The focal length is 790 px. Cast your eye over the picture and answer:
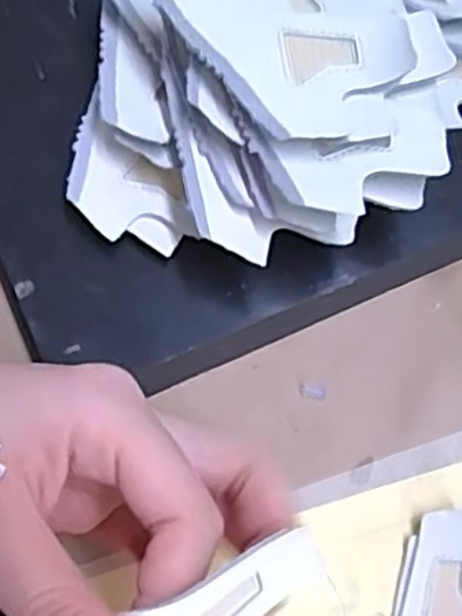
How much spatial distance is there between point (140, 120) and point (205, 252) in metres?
0.05

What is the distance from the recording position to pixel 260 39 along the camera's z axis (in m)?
0.26

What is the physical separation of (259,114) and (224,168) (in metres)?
0.03

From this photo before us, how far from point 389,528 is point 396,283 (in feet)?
0.31

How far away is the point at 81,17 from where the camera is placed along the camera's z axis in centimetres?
32.3

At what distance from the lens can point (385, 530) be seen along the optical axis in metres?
0.28

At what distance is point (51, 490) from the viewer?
0.637ft

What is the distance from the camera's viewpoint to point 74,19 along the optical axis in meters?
0.32

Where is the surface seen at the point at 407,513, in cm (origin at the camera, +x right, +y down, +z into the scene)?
(6.4, 7.5, 28.1)

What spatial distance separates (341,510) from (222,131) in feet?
0.46

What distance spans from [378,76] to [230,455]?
127mm

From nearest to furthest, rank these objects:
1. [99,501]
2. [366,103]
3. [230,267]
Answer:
[99,501] < [366,103] < [230,267]

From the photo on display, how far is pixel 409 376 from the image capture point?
0.30 metres

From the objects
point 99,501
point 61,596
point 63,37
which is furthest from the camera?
point 63,37

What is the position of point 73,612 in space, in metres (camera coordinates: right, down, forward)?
(-0.035, 0.067, 0.170)

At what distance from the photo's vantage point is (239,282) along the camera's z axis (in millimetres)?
283

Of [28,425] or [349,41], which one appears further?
[349,41]

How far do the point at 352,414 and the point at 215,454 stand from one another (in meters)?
0.09

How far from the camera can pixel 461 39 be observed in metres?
0.30

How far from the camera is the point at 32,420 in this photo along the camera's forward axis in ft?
0.63

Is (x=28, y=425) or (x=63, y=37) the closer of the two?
(x=28, y=425)

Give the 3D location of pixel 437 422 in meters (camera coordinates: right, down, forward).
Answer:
(0.077, 0.043, 0.292)

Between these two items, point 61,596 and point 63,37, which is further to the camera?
point 63,37
